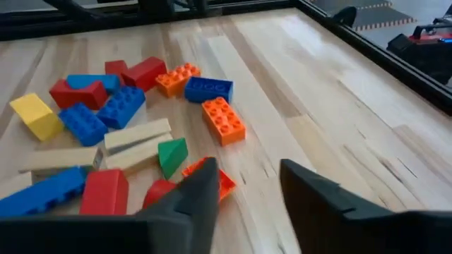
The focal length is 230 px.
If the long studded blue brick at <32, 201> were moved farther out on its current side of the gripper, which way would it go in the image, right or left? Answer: Left
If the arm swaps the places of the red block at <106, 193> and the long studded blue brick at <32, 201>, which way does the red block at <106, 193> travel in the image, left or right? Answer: Left
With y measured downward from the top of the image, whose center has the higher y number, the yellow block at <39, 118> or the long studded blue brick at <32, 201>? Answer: The long studded blue brick
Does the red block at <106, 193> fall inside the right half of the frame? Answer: No
